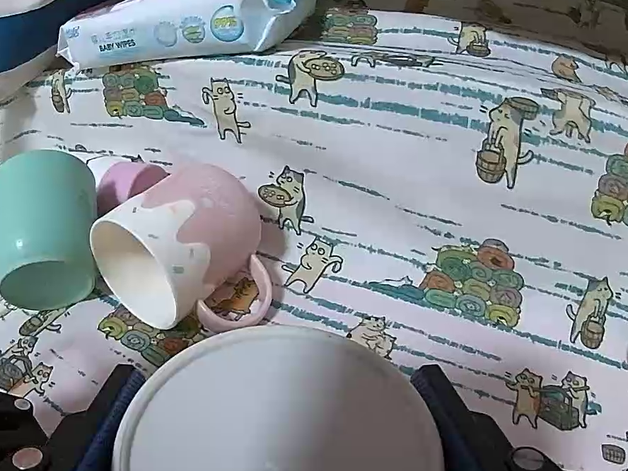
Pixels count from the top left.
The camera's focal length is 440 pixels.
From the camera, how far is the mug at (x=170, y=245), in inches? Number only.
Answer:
9.5
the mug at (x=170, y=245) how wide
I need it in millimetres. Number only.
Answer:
116
